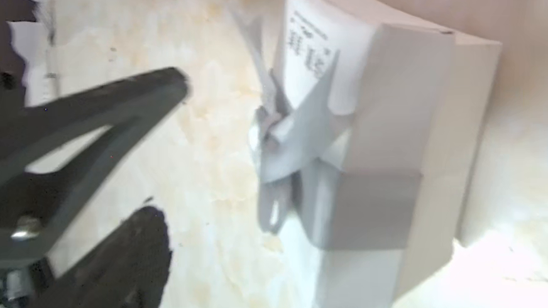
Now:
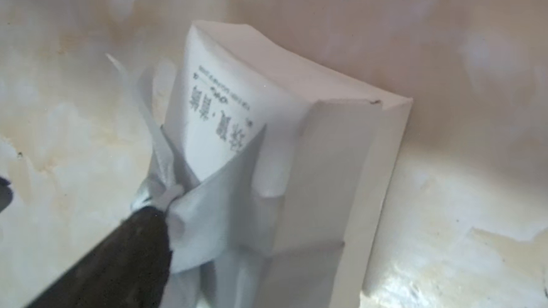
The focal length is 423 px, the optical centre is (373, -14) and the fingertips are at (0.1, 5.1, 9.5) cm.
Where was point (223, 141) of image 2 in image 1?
[309, 71]
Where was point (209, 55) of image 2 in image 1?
out of view
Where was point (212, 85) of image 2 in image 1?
[302, 24]
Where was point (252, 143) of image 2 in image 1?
[329, 68]
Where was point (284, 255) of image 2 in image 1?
[359, 174]
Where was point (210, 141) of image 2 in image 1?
[301, 73]
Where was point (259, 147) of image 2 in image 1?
[334, 71]
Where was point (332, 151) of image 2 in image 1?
[401, 77]
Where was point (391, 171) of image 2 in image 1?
[482, 118]
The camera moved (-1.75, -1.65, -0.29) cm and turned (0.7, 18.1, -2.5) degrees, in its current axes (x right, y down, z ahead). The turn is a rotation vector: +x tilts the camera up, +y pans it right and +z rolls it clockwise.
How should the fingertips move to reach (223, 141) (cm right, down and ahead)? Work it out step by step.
Same point in image 1: (309, 71)
Lens distortion: small
With the camera's turn undone = (309, 71) rotated by (-0.7, -18.1, 2.5) degrees = (155, 80)
Disparity in x = 155 - 223 = -68 px
Pixels from centre = 155 - 373 = -218 px
Depth = (focal length × move right - pixels from centre × move ahead) / disparity = (423 × (-1.75) - (-218) × (-0.29)) / (-68) = (-740.25 - 63.22) / (-68) = -803.47 / (-68) = 11.8 cm
Right of the camera ≈ -4.2 cm
Down from the camera ≈ 4.0 cm
Offset = (right, down, depth) - fingertips = (-4.2, 4.0, 11.8) - (0.1, 5.1, 9.5) = (-4.3, -1.1, 2.3) cm
Between the fingers? no
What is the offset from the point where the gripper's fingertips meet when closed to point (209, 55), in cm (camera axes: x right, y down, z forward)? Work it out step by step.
Same point in image 1: out of view, so can't triangulate
Estimated depth ≈ 13.3 cm
Right of the camera ≈ -5.2 cm
Down from the camera ≈ 2.0 cm
Offset = (right, down, depth) - fingertips = (-5.2, 2.0, 13.3) - (0.1, 5.1, 9.5) = (-5.3, -3.1, 3.8) cm
Between the fingers? no
